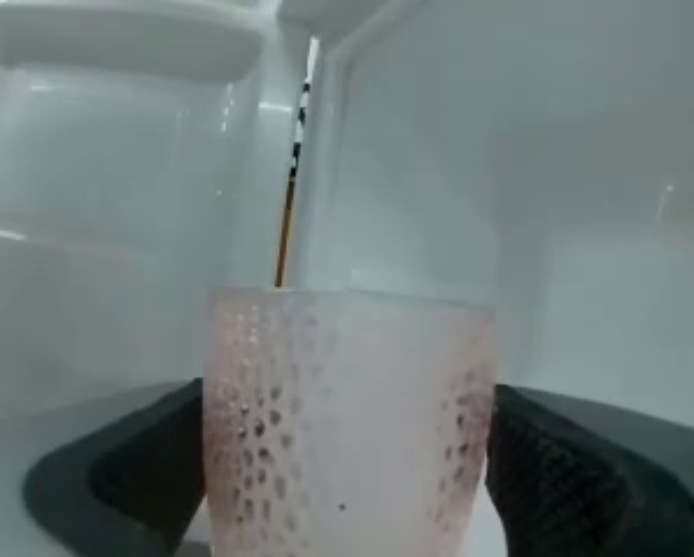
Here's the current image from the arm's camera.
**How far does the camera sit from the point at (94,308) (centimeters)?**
Around 22.4 centimeters

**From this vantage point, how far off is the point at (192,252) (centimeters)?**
Around 22.9 centimeters

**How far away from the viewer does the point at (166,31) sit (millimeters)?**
Around 185 millimeters

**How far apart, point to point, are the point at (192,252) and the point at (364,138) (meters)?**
Around 0.140 meters

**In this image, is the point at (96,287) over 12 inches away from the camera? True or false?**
False

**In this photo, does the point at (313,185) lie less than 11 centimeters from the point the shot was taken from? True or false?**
False

